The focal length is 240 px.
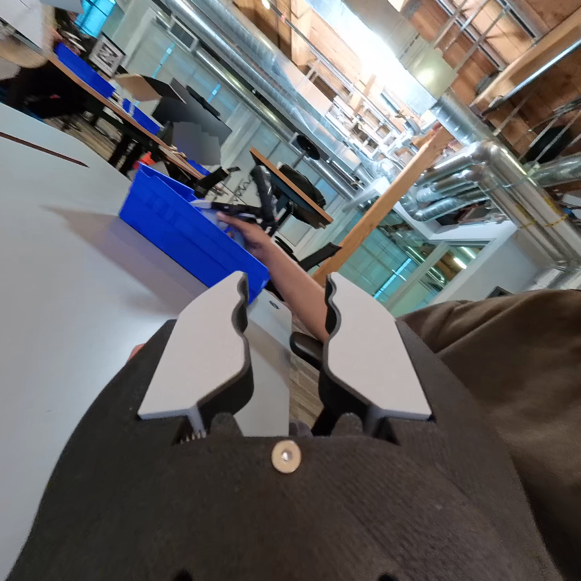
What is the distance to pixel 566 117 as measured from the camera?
91.64 inches

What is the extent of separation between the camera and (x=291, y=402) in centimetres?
172.9

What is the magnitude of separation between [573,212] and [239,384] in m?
3.892

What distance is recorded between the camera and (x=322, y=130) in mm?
4859

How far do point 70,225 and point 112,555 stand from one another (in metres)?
0.395

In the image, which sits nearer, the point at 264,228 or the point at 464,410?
the point at 464,410

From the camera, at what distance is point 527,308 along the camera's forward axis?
0.320 meters

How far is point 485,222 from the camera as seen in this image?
327.3 cm

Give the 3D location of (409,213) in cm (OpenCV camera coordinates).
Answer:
(200.3, -130.4, 411.1)

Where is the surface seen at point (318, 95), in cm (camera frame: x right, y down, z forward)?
(49.1, -339.1, 423.2)

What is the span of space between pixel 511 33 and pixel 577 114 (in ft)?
3.020

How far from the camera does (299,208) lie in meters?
2.255

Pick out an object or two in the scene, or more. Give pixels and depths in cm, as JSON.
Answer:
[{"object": "bin", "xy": [188, 232], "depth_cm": 42.8}]

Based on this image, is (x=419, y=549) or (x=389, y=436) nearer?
(x=419, y=549)

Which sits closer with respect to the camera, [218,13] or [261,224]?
[261,224]

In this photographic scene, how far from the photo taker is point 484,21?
222.3 cm

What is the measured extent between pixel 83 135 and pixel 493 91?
5350 mm

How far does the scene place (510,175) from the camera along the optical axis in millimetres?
2099
